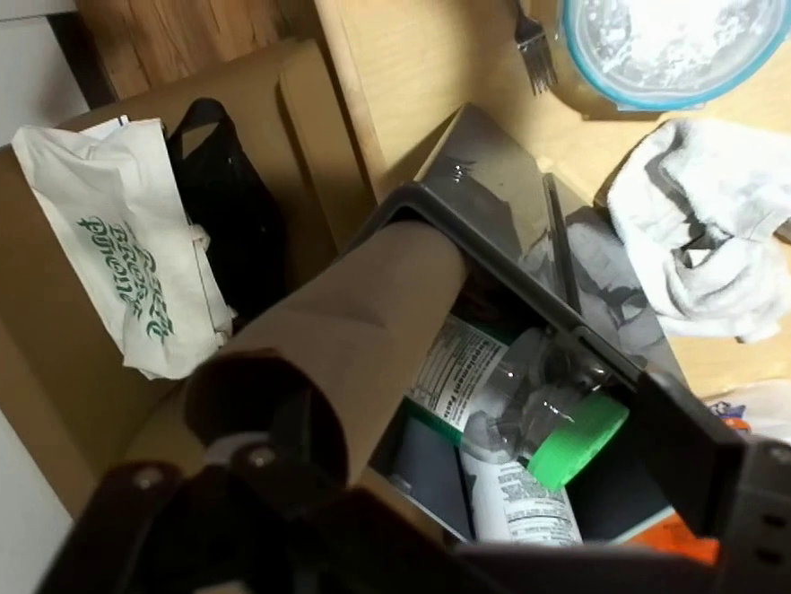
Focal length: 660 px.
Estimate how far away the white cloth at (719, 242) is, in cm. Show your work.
True size ≈ 18.6 cm
Endpoints: (700, 336), (743, 127)
Apparent size = √((743 − 700)² + (336 − 127)²) = 213 px
Distance from the camera = focal length × true size ÷ apparent size = 660 × 18.6 ÷ 213 = 57.6 cm
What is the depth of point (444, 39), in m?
0.585
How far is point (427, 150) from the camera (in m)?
0.637
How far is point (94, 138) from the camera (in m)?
0.991
